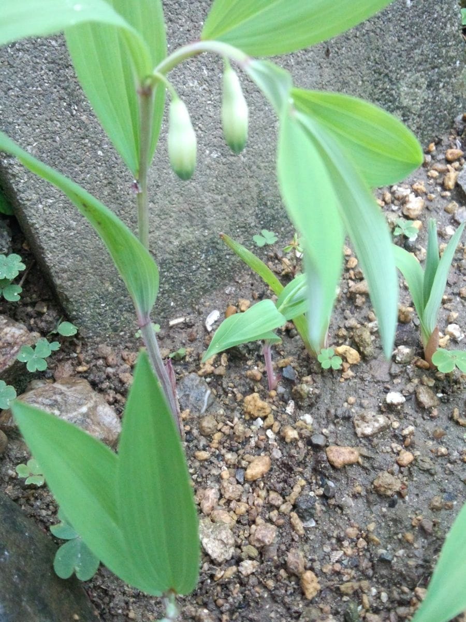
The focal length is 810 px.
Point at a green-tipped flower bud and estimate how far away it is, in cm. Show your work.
Location: (233, 112)
Opposite edges: (229, 65), (237, 153)
Size in pixels = √((237 - 229)² + (153 - 65)²) = 88 px
True size ≈ 2.2 cm
Distance from the camera = focal length · true size / size in pixels = 810 · 2.2 / 88 = 20.3 cm
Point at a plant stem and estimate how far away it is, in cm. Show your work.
Location: (144, 159)
Opposite edges: (144, 245), (146, 85)
Size in pixels = √((146 - 144)² + (245 - 85)²) = 160 px
True size ≈ 4.6 cm
Distance from the camera = focal length · true size / size in pixels = 810 · 4.6 / 160 = 23.3 cm
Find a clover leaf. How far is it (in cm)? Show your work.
Location: (37, 354)
Opposite edges: (21, 362), (58, 342)
Size in pixels = √((58 - 21)² + (362 - 342)²) = 42 px
True size ≈ 1.8 cm
Distance from the camera = focal length · true size / size in pixels = 810 · 1.8 / 42 = 34.7 cm
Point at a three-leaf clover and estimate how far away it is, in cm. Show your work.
Location: (72, 553)
Opposite edges: (58, 510), (85, 580)
Size in pixels = √((85 - 58)² + (580 - 510)²) = 75 px
True size ≈ 2.6 cm
Distance from the camera = focal length · true size / size in pixels = 810 · 2.6 / 75 = 28.1 cm
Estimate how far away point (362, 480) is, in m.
0.32
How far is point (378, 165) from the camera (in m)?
0.22
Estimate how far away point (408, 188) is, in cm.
41.8
